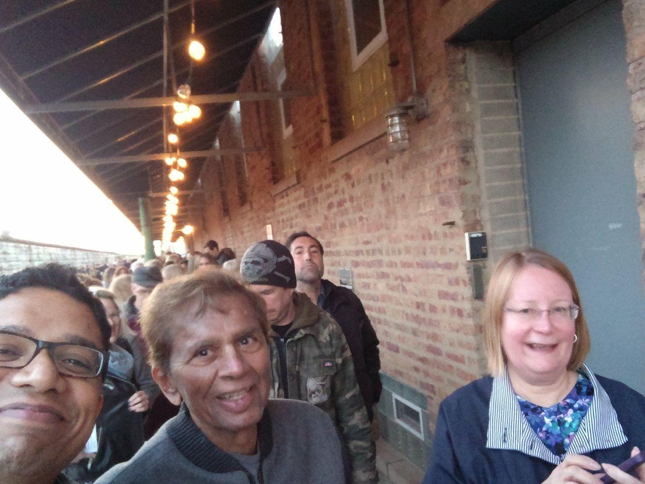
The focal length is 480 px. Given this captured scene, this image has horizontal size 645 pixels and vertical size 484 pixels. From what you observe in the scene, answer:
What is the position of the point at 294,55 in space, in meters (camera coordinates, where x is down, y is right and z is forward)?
(-2.44, -0.37, 6.50)

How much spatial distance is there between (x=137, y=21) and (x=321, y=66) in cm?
210

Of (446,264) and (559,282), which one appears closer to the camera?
(559,282)

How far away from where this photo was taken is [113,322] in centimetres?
308

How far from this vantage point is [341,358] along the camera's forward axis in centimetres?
242

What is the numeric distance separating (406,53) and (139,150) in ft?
29.8

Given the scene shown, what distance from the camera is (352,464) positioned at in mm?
2344

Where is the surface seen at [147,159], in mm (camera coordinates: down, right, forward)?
(-1372, -2934, 8187)

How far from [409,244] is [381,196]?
634 millimetres

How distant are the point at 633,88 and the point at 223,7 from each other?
6023 millimetres

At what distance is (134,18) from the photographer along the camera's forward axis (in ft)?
17.8

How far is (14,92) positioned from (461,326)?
4.99 metres

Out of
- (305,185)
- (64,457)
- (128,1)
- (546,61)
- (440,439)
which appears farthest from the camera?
(305,185)

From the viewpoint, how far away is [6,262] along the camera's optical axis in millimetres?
10922

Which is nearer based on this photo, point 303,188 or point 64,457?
point 64,457

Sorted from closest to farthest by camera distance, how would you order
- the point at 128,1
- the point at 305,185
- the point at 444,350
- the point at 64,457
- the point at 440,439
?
the point at 64,457 → the point at 440,439 → the point at 444,350 → the point at 128,1 → the point at 305,185

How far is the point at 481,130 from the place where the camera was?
3.26 metres

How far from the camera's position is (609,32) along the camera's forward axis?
2.61 metres

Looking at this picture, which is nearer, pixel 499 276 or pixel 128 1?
pixel 499 276

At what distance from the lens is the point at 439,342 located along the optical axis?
3701mm

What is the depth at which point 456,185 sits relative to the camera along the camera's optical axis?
10.7 feet

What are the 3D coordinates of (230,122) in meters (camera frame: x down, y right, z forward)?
(-3.01, -2.32, 12.44)

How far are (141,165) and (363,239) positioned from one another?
32.9 ft
